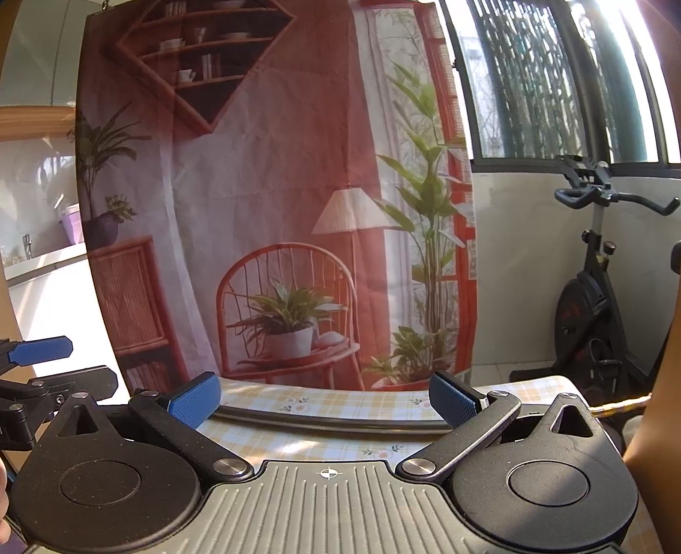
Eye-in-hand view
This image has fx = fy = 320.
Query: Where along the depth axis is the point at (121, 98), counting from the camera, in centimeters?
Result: About 61.9 cm.
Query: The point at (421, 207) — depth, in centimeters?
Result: It's 99.0 cm away.
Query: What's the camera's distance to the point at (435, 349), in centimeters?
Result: I'd say 110.3 cm.
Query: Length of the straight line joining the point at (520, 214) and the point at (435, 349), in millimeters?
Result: Estimated: 800 mm.
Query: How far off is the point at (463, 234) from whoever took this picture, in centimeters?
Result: Roughly 107.1 cm.
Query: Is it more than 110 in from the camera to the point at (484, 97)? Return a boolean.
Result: False
